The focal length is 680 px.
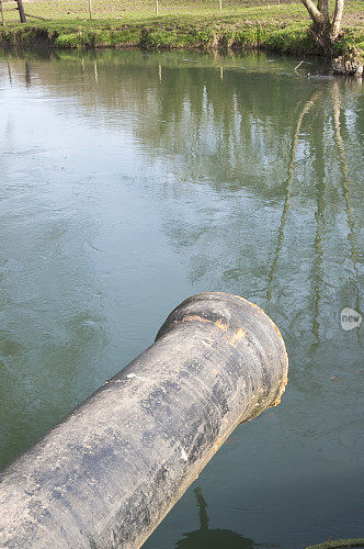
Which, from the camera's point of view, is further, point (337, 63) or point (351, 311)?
point (337, 63)

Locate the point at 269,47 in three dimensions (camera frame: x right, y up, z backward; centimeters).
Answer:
(303, 780, -2392)

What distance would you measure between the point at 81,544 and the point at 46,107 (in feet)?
49.1

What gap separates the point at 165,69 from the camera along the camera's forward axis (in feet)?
69.9

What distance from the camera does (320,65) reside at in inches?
816

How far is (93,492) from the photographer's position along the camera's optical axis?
2.25 meters

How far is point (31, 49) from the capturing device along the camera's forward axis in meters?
29.2

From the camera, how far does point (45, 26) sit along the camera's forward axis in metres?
30.1

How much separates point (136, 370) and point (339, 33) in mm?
20110

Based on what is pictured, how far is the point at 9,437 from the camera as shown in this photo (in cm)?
459

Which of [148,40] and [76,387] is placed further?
[148,40]

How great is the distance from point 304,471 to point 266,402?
1.04 meters

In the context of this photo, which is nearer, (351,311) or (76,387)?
(76,387)

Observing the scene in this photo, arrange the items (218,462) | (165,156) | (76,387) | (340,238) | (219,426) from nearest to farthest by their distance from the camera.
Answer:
1. (219,426)
2. (218,462)
3. (76,387)
4. (340,238)
5. (165,156)

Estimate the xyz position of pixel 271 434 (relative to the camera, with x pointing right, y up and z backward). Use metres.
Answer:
(0.60, -1.08, -4.52)

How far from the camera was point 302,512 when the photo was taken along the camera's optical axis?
12.6ft

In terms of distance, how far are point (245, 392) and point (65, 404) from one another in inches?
87.4

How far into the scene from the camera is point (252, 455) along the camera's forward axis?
4332 millimetres

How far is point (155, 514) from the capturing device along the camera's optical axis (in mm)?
2453

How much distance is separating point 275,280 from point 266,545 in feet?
11.4

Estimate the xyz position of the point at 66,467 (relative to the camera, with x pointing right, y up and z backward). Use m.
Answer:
(-0.39, -0.65, -2.28)

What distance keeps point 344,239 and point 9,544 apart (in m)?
6.22

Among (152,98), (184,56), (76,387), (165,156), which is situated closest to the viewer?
(76,387)
